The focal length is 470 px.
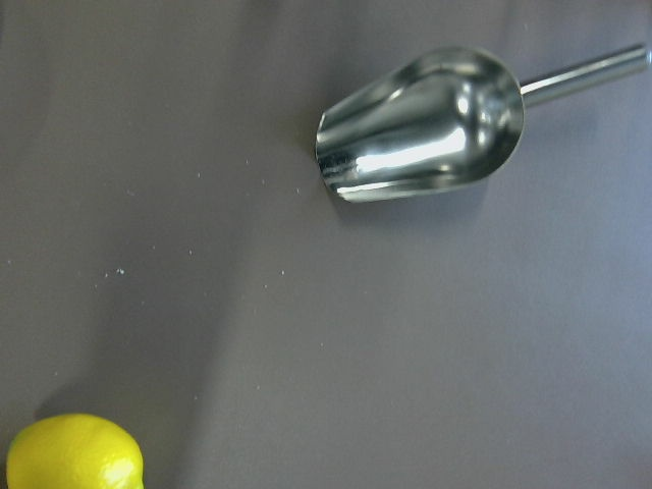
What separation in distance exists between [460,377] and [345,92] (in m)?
0.240

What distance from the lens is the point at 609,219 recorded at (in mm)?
382

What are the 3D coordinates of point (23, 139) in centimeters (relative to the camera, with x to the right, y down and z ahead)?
(-22.4, -7.7, 34.6)

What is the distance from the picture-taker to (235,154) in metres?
0.359

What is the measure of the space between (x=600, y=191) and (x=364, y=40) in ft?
0.741

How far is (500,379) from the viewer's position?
37.1cm

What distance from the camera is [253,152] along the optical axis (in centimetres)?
36.0

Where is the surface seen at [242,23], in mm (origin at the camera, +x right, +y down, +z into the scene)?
(-65, -169, 362)

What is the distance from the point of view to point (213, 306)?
0.354 meters

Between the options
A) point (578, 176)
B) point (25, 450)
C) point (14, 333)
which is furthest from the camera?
point (578, 176)

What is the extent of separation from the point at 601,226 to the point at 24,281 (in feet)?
1.465

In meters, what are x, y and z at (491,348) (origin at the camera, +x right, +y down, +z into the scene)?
(0.129, 0.083, 0.371)

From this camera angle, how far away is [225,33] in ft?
1.184

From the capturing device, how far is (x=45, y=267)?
0.345m

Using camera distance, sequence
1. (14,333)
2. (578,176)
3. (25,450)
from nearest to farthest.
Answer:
1. (25,450)
2. (14,333)
3. (578,176)

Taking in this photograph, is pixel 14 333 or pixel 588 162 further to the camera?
pixel 588 162

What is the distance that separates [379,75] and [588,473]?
357 millimetres

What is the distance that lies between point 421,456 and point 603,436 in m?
0.150

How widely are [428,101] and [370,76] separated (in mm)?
56

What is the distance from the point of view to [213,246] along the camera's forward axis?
0.355 metres

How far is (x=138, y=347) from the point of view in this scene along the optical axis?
0.349 meters

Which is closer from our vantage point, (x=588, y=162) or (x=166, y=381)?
(x=166, y=381)

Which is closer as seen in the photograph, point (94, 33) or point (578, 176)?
point (94, 33)
